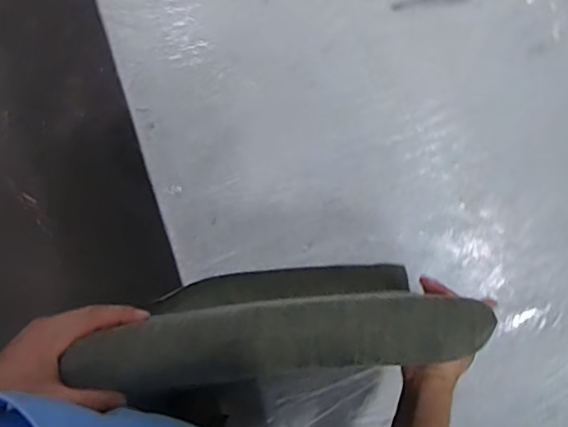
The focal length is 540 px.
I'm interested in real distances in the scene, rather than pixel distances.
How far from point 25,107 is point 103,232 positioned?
1.470 feet

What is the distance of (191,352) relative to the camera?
1.589 ft

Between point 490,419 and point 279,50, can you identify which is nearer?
point 490,419

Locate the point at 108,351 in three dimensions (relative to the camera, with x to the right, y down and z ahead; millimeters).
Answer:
(-159, 125, 492)

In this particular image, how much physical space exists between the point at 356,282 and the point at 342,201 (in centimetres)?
14.7

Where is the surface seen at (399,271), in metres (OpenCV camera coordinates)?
(0.188, 0.094, 0.883)

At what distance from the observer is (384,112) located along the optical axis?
0.979 meters

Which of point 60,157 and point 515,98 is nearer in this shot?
point 515,98

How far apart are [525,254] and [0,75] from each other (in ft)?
5.020

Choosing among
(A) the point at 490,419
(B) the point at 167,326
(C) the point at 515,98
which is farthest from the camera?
(C) the point at 515,98

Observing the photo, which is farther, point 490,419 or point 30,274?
point 30,274

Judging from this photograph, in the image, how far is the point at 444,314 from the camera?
1.647 ft

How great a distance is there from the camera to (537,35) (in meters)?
1.006

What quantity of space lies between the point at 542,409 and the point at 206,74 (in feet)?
2.611

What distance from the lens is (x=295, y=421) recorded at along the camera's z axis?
2.710 ft

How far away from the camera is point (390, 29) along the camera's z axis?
103.1 cm

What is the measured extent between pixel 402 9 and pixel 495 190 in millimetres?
392

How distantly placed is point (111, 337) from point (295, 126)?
0.570 m

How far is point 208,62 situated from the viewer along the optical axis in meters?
1.010

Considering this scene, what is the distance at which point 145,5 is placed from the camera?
41.03 inches

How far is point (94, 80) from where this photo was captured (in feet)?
5.470

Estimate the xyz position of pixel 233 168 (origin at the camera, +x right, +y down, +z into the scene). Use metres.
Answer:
(-0.088, -0.078, 0.942)

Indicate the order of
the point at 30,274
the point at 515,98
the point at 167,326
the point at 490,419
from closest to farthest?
1. the point at 167,326
2. the point at 490,419
3. the point at 515,98
4. the point at 30,274
